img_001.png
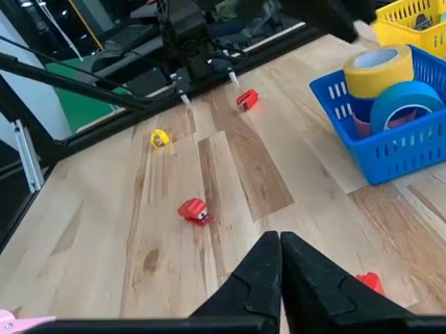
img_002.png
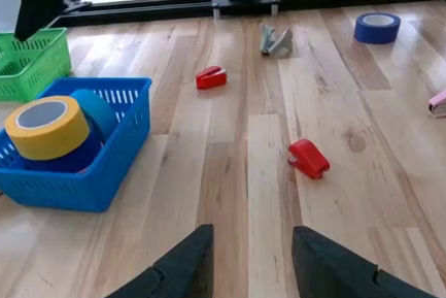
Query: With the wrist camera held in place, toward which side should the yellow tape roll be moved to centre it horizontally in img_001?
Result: left
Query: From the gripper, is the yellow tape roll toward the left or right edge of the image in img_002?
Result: left
